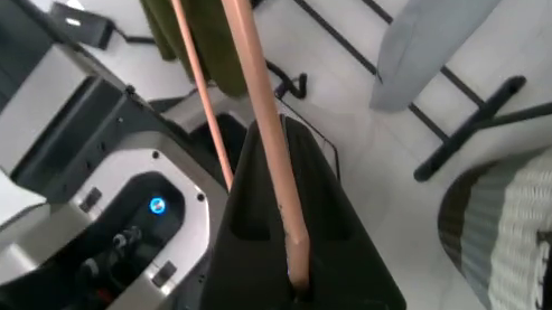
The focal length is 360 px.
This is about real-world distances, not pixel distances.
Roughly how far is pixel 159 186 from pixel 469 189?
823mm

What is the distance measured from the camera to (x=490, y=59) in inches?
43.15

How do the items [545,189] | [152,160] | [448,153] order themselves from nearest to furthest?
[152,160] → [545,189] → [448,153]

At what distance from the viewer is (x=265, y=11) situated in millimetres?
1113

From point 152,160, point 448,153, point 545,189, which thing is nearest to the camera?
point 152,160

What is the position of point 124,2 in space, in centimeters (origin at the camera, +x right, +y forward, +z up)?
(-48.8, 110.5, 49.3)

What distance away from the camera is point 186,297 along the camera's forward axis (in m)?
0.366

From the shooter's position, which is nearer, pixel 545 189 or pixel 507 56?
pixel 545 189

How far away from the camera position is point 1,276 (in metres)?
0.318

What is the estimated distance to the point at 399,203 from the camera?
1.080 m

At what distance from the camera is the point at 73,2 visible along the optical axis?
110.7 centimetres

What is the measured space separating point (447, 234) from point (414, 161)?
0.705ft

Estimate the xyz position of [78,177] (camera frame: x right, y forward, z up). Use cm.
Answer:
(-21.1, 37.1, -2.4)

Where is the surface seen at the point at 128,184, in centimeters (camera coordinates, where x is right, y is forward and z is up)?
(-14.8, 35.3, -2.9)

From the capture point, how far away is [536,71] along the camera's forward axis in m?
1.093

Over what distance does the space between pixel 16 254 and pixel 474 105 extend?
3.763 feet

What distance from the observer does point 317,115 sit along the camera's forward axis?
1.100m

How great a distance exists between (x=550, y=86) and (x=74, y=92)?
1251 mm

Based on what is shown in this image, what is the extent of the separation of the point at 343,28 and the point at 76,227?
97.4 centimetres

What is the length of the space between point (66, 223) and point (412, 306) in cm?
100.4

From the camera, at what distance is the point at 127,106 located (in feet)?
1.193

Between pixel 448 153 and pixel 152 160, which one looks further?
pixel 448 153
